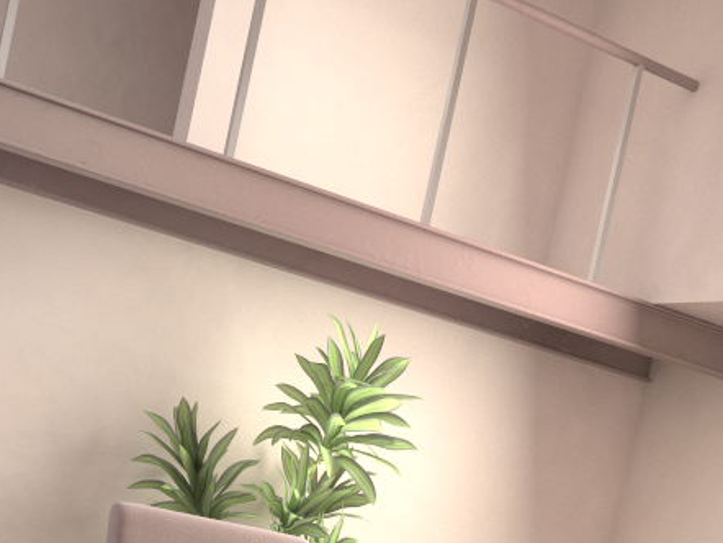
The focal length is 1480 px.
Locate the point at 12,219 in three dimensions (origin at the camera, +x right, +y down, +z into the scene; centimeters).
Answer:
(-134, -19, 584)

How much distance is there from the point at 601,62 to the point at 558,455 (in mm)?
1850

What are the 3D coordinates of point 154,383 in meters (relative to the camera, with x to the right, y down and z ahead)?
(-0.85, 0.46, 6.11)

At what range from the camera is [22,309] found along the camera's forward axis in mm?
5842

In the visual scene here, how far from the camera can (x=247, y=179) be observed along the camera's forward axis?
5.58 m

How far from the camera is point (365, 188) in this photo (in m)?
6.77

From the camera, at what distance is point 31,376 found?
5848 mm

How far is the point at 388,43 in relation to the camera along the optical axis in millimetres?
6860

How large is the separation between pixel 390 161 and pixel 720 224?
1483 millimetres

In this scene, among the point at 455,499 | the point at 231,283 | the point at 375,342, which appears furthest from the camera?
the point at 455,499

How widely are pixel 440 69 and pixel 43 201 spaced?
2.02m

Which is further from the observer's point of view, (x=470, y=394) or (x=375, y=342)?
(x=470, y=394)

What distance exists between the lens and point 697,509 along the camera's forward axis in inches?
271

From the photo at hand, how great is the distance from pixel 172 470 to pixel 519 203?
2.35 meters

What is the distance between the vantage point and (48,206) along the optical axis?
19.4 feet

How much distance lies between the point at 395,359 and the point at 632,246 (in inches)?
60.9

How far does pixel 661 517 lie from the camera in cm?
706

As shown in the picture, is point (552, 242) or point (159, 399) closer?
point (159, 399)

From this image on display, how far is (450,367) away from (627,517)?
4.11 feet

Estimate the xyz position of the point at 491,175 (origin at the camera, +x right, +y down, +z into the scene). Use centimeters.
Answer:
(60, -42, 713)

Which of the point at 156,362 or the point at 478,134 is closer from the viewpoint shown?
the point at 156,362

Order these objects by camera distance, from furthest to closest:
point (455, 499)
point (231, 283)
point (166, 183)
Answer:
point (455, 499) → point (231, 283) → point (166, 183)

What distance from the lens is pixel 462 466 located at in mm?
6874
